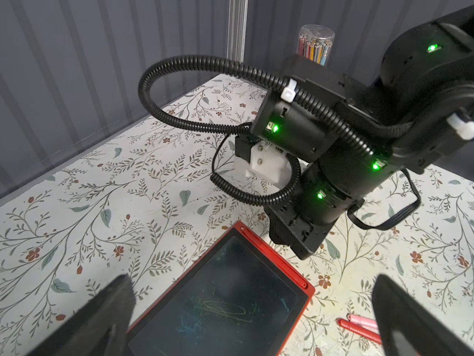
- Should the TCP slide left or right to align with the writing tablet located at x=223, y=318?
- Left.
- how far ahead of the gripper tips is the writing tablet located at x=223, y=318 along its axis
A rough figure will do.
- 11 centimetres.
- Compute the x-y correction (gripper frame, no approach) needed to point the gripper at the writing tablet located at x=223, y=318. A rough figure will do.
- Left by 3 centimetres, down by 22 centimetres.
